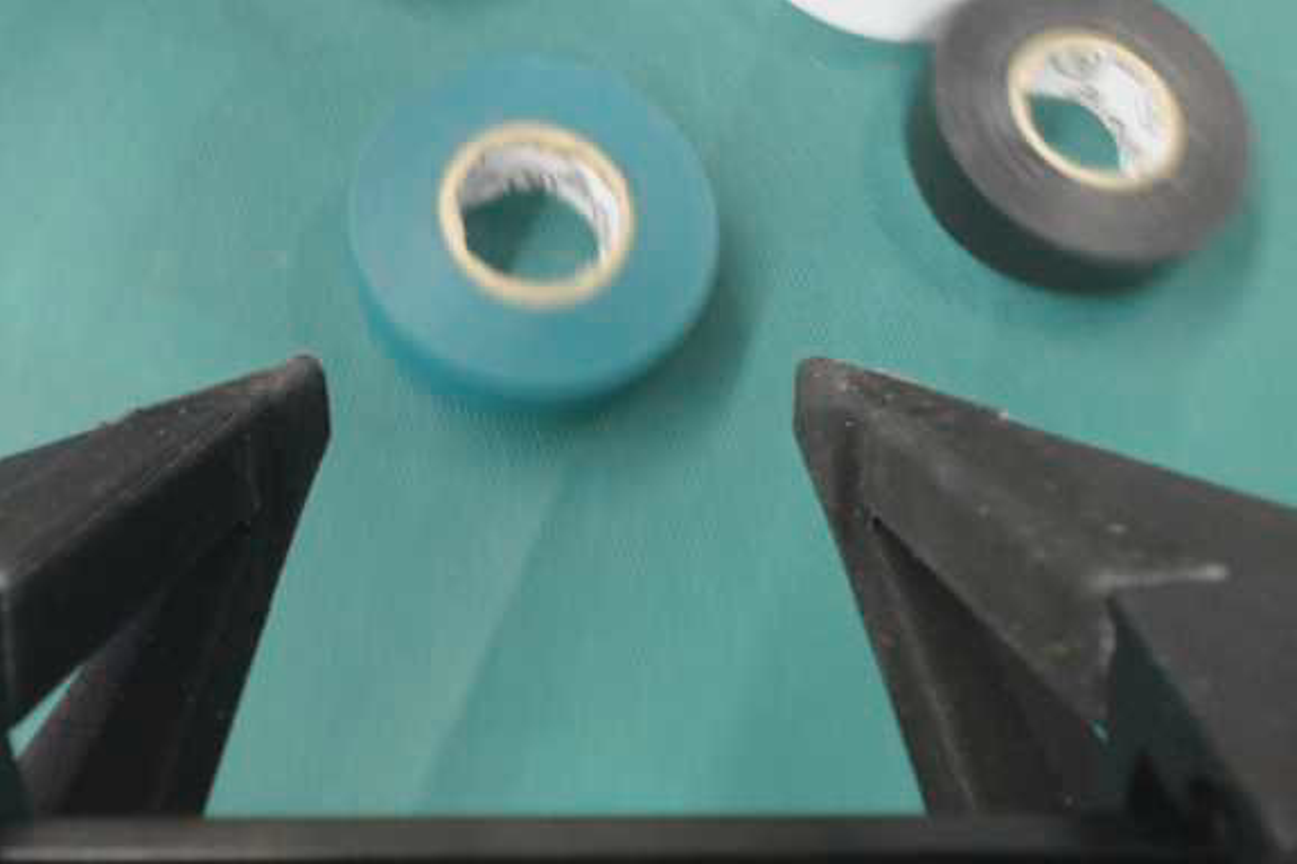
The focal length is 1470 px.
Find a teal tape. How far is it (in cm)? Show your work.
Pixel: (481, 344)
Edges: (350, 232), (718, 232)
Apparent size = 718 - 350 = 368 px
Physical size ≈ 7.1 cm
Distance from the camera = focal length · physical size / apparent size = 1470 · 7.1 / 368 = 28.4 cm
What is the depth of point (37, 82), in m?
0.301
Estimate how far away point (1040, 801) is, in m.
0.115
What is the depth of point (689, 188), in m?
0.290
